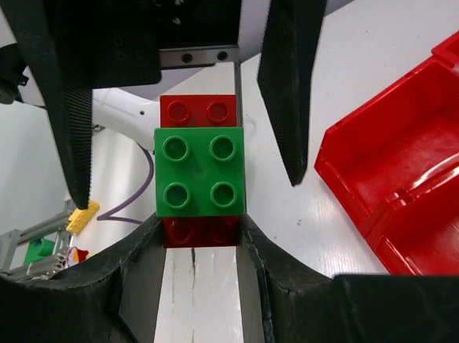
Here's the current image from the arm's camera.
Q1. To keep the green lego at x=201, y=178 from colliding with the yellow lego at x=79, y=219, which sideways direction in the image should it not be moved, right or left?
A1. left

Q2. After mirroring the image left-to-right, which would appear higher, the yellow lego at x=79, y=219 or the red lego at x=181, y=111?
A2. the red lego

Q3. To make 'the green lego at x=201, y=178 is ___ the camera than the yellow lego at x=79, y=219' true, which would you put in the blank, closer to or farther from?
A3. closer to

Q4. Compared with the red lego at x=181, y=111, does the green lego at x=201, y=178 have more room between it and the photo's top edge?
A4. yes

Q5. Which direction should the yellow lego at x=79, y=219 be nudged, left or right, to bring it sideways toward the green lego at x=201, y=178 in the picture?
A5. right

